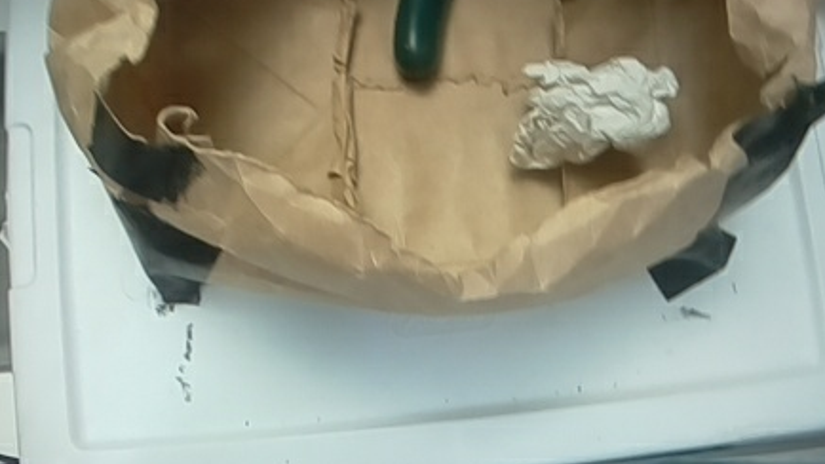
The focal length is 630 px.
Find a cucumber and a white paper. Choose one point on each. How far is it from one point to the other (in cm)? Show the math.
Cucumber: pixel (428, 4), depth ~ 28.5 cm
White paper: pixel (595, 109), depth ~ 24.4 cm
Offset in the image plane ~ 8.6 cm
Depth offset = 28.5 - 24.4 = 4.1 cm
Total distance = sqrt(offset in the image plane**2 + depth offset**2) = sqrt(8.6**2 + 4.1**2) = 9.5 cm
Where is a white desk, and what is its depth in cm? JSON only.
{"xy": [451, 366], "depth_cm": 28.1}
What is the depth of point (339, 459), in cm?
27.8
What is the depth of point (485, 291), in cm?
16.3
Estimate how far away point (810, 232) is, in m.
0.282
